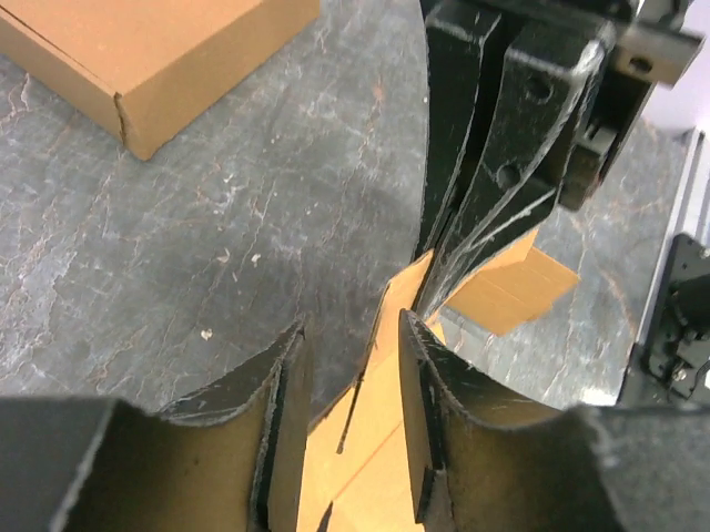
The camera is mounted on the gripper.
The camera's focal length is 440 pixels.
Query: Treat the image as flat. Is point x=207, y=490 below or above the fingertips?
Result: below
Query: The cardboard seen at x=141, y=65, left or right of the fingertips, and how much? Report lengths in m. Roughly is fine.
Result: 0.16 meters left
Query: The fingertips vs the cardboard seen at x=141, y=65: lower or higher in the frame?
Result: lower
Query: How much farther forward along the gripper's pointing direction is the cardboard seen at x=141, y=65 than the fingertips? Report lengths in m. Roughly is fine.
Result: about 0.23 meters
